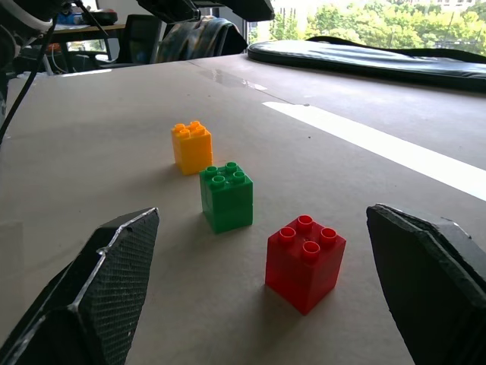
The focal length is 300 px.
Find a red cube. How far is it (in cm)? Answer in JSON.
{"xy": [304, 252], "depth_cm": 14.8}
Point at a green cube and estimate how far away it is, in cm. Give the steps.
Position in the image: (226, 188)
Endpoints: (223, 166), (232, 228)
Span in pixels = √((232 − 223)² + (228 − 166)²) = 63 px
Real span ≈ 4.7 cm
Distance = focal length × real span ÷ span in pixels = 300 × 4.7 ÷ 63 = 22.4 cm
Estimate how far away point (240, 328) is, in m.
0.155
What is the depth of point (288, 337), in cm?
15.0
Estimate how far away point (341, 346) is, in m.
0.144
